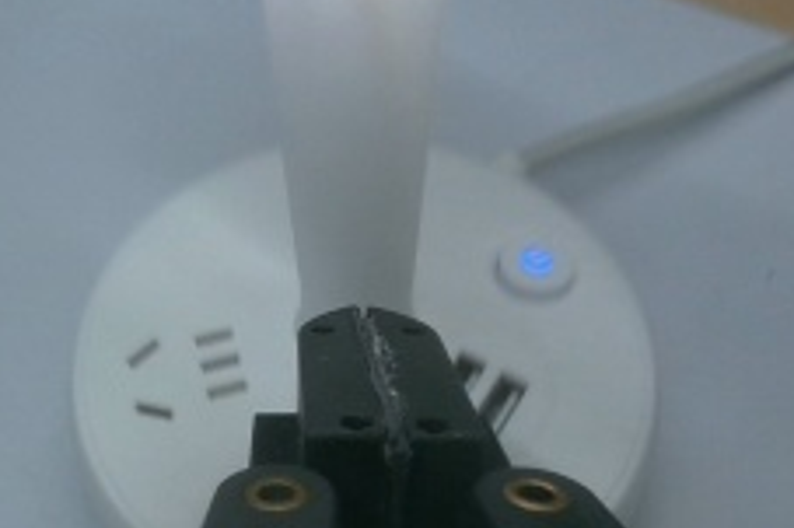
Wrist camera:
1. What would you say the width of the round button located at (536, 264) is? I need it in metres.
0.015 metres.
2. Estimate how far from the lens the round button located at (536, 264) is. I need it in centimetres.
15.7 centimetres.
